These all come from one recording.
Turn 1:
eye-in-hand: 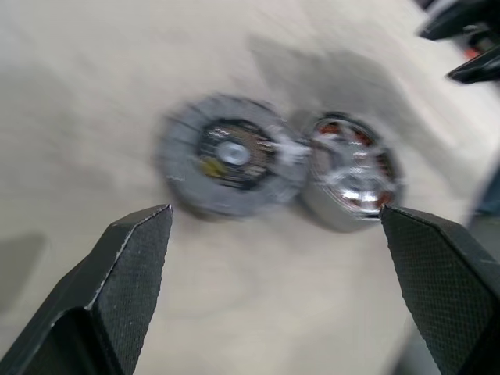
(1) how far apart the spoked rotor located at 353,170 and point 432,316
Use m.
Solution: Around 0.165 meters
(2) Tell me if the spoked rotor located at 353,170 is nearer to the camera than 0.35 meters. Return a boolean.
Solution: True
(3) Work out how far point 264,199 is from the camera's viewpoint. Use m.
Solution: Around 0.192 meters
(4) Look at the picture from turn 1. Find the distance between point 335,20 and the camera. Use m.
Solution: Around 0.392 meters
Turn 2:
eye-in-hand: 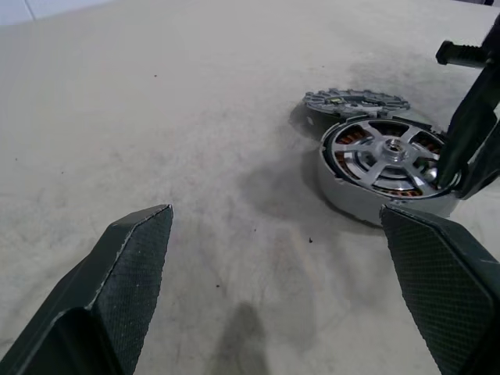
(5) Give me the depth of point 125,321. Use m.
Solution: Around 0.067 meters
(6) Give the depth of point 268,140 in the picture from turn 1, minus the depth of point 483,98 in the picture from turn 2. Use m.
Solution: 0.054 meters
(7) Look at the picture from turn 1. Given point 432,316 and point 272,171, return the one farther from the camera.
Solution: Point 272,171
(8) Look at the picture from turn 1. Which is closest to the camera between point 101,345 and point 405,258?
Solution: Point 101,345
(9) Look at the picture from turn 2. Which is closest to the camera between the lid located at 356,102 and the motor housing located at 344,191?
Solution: The motor housing
